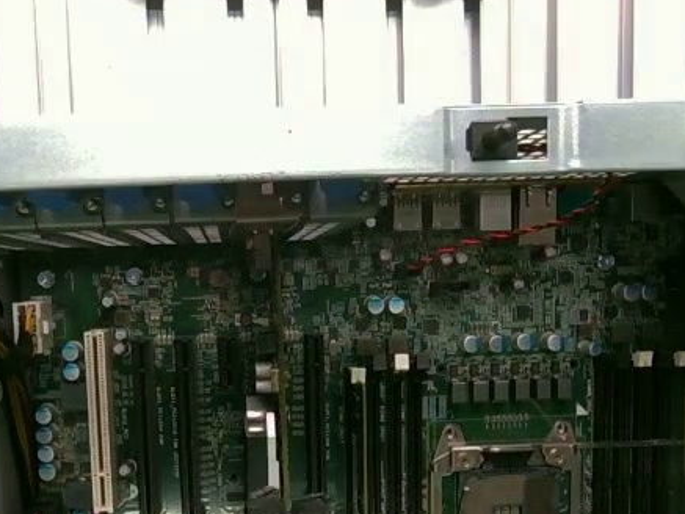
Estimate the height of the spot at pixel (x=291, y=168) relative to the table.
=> 158 millimetres
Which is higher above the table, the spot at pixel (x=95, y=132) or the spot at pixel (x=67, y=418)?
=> the spot at pixel (x=95, y=132)
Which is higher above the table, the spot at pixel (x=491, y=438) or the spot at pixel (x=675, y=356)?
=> the spot at pixel (x=675, y=356)
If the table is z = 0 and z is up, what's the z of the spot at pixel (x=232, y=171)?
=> 158 millimetres
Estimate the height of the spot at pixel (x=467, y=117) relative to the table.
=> 159 millimetres
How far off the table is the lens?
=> 300 millimetres
